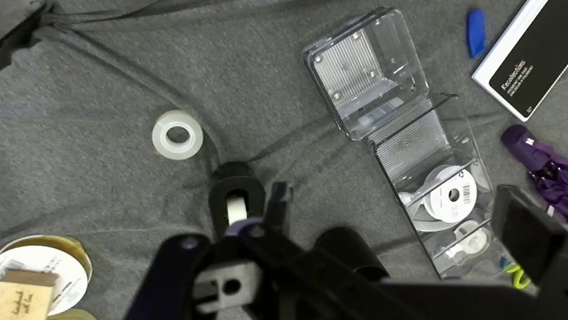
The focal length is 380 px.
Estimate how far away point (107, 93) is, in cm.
39.9
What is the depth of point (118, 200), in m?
0.439
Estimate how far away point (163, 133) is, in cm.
41.5
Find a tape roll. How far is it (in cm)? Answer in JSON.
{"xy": [176, 151], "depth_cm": 42.6}
